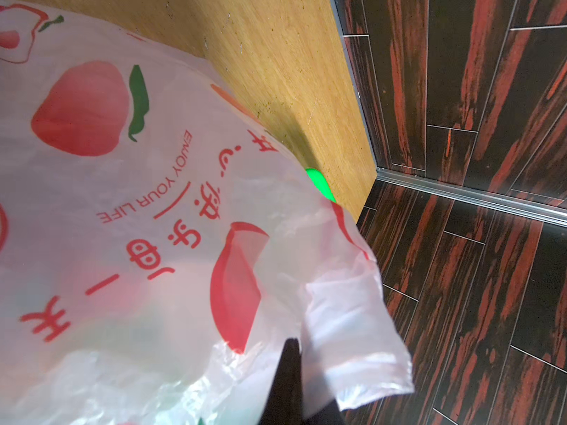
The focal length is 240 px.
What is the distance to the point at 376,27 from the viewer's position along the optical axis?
1.448ft

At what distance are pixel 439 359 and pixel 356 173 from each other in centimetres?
53.3

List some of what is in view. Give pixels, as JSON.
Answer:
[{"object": "plastic bag", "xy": [95, 220]}]

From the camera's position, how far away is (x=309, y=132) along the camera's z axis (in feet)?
1.550

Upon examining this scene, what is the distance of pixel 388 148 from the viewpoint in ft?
2.438

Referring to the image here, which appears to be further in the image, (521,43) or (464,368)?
(464,368)

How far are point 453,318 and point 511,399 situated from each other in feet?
0.628

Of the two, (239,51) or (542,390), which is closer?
(239,51)

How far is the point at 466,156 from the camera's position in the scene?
599mm

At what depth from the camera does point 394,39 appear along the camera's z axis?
441 mm

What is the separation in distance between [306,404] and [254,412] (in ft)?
0.365

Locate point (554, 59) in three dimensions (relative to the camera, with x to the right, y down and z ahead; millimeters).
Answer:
(404, -214, 333)

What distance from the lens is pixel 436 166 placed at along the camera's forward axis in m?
0.698

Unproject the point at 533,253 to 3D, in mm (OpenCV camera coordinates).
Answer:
(684, 104, 607)

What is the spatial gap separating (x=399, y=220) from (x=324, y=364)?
82.3 centimetres

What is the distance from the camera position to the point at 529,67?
0.357 m

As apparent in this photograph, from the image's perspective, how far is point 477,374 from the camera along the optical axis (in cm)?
57.3
